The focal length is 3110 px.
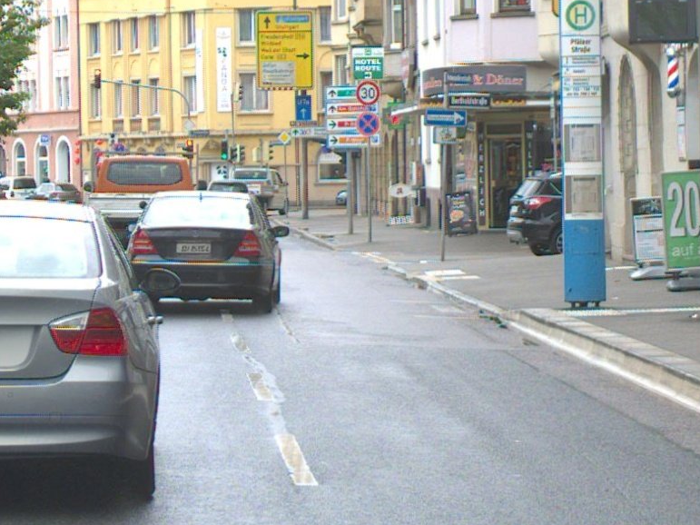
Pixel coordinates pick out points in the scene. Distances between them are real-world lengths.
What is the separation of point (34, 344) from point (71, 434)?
16.4 inches

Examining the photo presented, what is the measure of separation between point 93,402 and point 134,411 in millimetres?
189

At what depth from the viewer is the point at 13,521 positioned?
1367 centimetres

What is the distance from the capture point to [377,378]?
23742mm

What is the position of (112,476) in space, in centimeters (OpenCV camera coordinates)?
(-107, 96, 1401)

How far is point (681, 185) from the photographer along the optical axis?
1841 inches

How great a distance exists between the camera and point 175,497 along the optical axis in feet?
46.5

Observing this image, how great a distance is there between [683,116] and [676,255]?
3790 mm

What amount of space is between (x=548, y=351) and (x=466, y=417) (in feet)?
28.1

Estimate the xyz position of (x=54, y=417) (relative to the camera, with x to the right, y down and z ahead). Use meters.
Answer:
(-1.26, 0.66, 13.31)

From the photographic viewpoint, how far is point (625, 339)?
27963mm

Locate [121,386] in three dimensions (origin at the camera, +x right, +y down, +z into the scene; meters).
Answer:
(-0.99, 0.53, 13.38)

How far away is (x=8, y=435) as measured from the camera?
43.7 feet

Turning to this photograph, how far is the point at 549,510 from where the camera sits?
14.7 meters

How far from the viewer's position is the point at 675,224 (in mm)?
43505

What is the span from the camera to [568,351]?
28.6 m

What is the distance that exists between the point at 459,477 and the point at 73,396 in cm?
316
